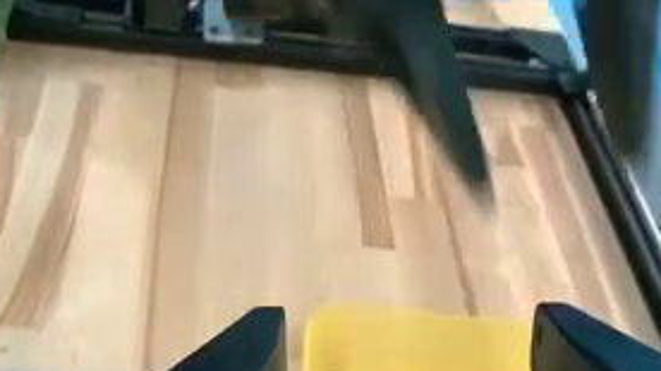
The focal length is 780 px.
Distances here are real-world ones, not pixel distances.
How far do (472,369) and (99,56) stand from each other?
40.1 centimetres

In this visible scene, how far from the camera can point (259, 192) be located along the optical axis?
577 mm

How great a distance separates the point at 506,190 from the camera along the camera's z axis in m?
0.63

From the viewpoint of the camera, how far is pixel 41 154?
56.7 centimetres

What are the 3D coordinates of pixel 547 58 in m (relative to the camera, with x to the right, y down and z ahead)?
(0.208, -0.121, 0.746)

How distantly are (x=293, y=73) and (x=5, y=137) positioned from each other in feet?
0.80

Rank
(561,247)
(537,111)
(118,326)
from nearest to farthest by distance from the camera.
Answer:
(118,326), (561,247), (537,111)

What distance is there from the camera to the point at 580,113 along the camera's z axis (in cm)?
70.5

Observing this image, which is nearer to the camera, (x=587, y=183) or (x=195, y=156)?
(x=195, y=156)

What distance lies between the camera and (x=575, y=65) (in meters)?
0.74

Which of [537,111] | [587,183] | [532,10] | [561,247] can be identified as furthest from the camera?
[532,10]

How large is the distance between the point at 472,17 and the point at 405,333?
433 mm

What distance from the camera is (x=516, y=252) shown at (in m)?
0.58

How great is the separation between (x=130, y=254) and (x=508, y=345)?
0.814ft

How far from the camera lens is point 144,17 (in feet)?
2.17

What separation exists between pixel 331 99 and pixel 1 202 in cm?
27.8

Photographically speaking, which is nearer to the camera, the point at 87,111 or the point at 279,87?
the point at 87,111

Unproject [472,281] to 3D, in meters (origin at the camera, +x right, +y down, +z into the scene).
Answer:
(0.101, 0.068, 0.551)

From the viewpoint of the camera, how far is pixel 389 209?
0.59 m

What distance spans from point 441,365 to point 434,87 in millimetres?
269

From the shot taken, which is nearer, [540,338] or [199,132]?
[540,338]

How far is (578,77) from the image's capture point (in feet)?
2.37

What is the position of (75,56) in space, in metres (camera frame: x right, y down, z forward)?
(-0.209, -0.106, 0.652)
